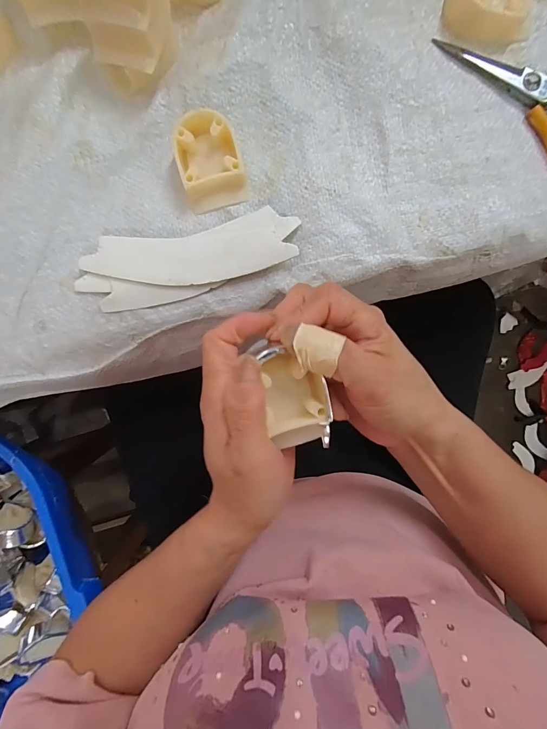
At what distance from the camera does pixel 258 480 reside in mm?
171

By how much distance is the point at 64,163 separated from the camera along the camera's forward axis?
25.3 centimetres

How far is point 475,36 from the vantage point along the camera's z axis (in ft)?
0.835

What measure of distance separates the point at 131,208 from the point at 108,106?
77 mm

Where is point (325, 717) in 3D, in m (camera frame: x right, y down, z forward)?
(0.023, 0.157, 0.153)

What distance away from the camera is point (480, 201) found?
0.258 meters

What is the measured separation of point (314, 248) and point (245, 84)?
0.436 feet

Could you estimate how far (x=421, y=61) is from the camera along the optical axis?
252 mm

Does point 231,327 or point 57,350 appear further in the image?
point 57,350

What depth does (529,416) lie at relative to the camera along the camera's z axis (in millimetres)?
967

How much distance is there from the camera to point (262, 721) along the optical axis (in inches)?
5.96

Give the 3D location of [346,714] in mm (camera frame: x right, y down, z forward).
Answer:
(33, 157, 154)

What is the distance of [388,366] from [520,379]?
101.8 centimetres

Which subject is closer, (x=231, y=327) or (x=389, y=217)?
(x=231, y=327)

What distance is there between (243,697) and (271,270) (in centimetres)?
24.7

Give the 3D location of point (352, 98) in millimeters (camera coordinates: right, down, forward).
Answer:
(60, -200, 258)

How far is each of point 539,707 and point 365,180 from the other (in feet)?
1.019

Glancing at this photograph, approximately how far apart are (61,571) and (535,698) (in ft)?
1.345

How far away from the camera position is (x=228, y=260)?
255 millimetres

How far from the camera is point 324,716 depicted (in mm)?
153
